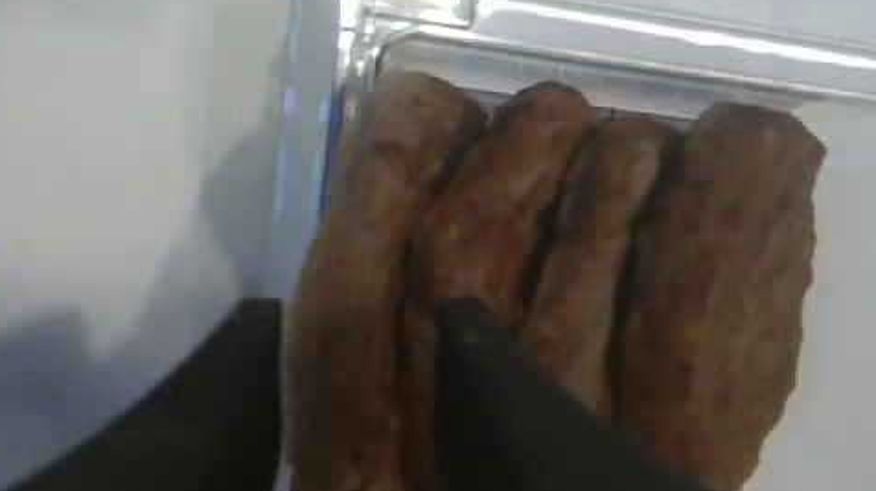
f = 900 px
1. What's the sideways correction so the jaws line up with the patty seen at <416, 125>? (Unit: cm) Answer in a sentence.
In the left-right direction, the patty seen at <416, 125> is displaced from the claw by 0.9 cm to the right.
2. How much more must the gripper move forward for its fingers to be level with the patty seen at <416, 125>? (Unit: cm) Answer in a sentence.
In the pointing direction, the distance still to close between the jaws and the patty seen at <416, 125> is 4.1 cm.
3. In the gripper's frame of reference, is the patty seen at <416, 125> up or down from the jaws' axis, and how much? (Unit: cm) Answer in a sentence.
The up/down move of the end effector in its own frame that lines it up with the patty seen at <416, 125> is 2.1 cm up.
